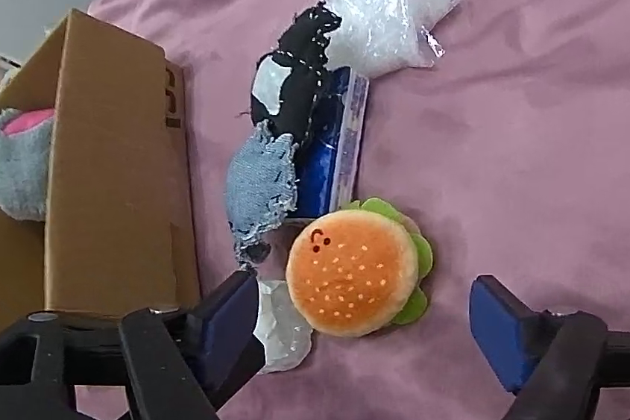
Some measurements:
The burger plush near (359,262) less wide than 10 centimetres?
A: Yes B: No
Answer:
A
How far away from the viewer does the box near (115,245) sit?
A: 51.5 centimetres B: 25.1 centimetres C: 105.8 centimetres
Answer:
B
